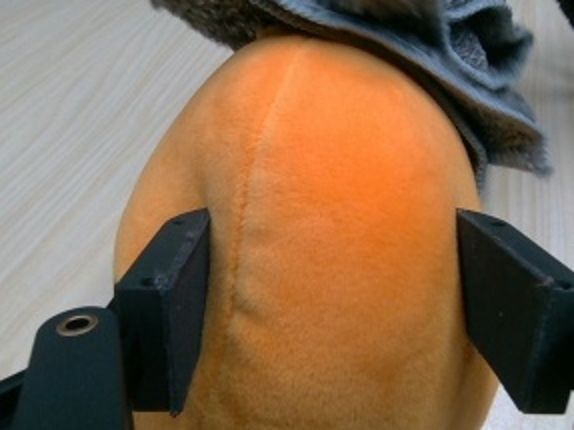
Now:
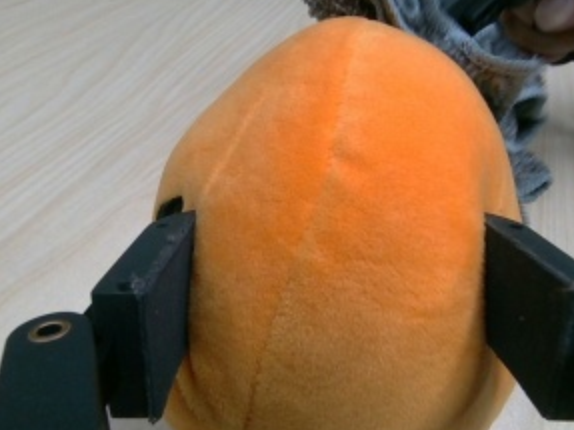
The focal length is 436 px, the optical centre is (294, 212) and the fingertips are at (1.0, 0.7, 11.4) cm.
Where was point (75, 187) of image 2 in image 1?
[76, 207]
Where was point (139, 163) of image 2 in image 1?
[132, 175]
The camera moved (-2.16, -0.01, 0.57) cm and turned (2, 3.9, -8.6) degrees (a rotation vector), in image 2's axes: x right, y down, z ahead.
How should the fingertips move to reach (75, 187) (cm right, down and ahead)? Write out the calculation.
In image 1: (76, 207)
Lens distortion: small
With the camera's turn undone = (76, 207) rotated by (-2, -3.9, 8.6) degrees = (40, 186)
Parallax in x = 40 - 75 = -35 px
Pixels from centre = 40 - 294 = -254 px
Depth = (focal length * move right - pixels from centre * move ahead) / parallax = (436 * (-2.16) - (-254) * 0.57) / (-35) = (-941.76 - (-144.78)) / (-35) = -796.98 / (-35) = 22.8 cm
Right of the camera = (x - centre x) * depth / focal length = (75 - 294) * 22.8 / 436 = -11.5 cm
Down from the camera = (y - centre y) * depth / focal length = (187 - 212) * 22.8 / 436 = -1.3 cm
From the fingertips = (right, down, depth) - fingertips = (-11.5, -1.3, 22.8) - (1.0, 0.7, 11.4) = (-12.5, -2.0, 11.4) cm
Would the fingertips close on that exact spot? no
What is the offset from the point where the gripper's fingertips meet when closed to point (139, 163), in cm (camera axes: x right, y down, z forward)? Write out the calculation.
In image 1: (132, 175)
Lens distortion: small
With the camera's turn undone = (132, 175) rotated by (-2, -3.9, 8.6) degrees = (105, 163)
Parallax in x = 105 - 139 = -34 px
Pixels from centre = 105 - 294 = -189 px
Depth = (focal length * move right - pixels from centre * move ahead) / parallax = (436 * (-2.16) - (-189) * 0.57) / (-34) = (-941.76 - (-107.73)) / (-34) = -834.03 / (-34) = 24.5 cm
Right of the camera = (x - centre x) * depth / focal length = (139 - 294) * 24.5 / 436 = -8.7 cm
Down from the camera = (y - centre y) * depth / focal length = (163 - 212) * 24.5 / 436 = -2.8 cm
From the fingertips = (right, down, depth) - fingertips = (-8.7, -2.8, 24.5) - (1.0, 0.7, 11.4) = (-9.7, -3.5, 13.1) cm
Would the fingertips close on that exact spot? no
